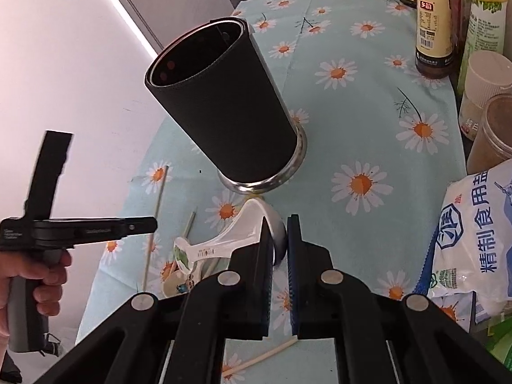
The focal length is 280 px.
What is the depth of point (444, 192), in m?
0.237
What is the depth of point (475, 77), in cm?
19.5
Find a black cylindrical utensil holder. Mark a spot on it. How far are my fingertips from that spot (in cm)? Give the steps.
Where the fingertips would meet: at (280, 232), depth ≈ 12.9 cm
Black cylindrical utensil holder: at (212, 80), depth ≈ 20.3 cm
Ahead = object depth - fingertip depth = 20.3 - 12.9 = 7.4 cm
Right of the fingertips ≈ -5.2 cm
Down from the fingertips ≈ -9.4 cm
Distance = √(ahead² + right² + down²) = √(7.4² + (-5.2)² + (-9.4)²) = 13.0 cm
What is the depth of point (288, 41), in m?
0.484
